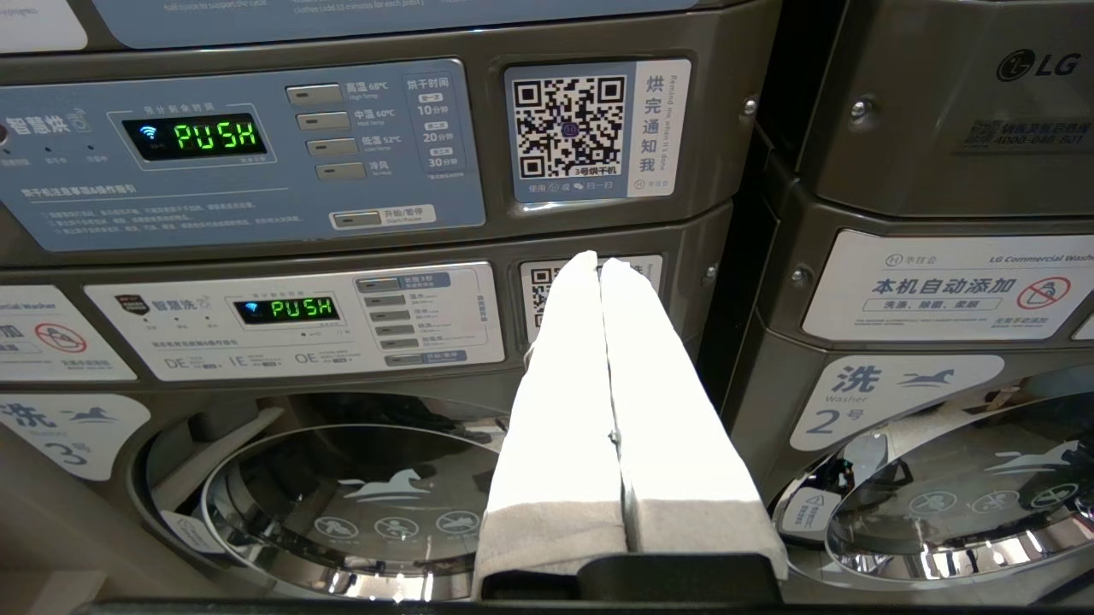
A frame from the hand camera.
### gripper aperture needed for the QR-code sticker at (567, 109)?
roughly 2.4 in

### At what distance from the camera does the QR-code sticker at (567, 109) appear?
roughly 12.1 in

